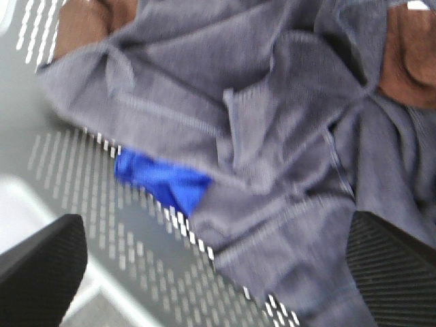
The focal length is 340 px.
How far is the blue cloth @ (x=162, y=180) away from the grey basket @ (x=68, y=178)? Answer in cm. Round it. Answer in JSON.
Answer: {"estimate_cm": 8}
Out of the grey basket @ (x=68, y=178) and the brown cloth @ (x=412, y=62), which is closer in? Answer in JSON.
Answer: {"estimate": "brown cloth"}
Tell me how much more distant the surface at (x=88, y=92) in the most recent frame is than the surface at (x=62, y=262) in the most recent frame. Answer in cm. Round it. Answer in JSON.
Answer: {"estimate_cm": 16}
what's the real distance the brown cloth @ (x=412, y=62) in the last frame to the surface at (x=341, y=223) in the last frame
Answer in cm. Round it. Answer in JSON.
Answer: {"estimate_cm": 12}
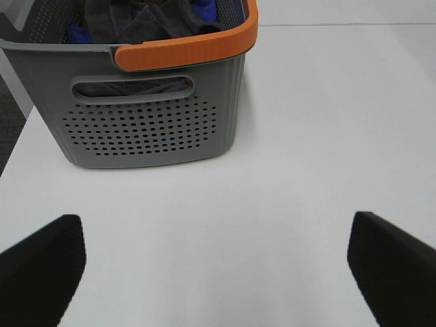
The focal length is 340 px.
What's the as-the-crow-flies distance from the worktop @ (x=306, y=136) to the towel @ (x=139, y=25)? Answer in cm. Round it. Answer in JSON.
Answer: {"estimate_cm": 28}
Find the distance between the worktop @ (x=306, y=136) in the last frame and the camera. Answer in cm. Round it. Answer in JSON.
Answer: {"estimate_cm": 49}
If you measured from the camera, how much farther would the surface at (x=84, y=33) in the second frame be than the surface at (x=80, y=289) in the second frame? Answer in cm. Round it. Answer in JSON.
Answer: {"estimate_cm": 18}
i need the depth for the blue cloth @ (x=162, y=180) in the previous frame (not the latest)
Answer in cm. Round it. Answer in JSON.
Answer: {"estimate_cm": 30}
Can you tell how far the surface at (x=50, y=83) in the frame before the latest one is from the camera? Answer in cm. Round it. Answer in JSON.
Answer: {"estimate_cm": 25}
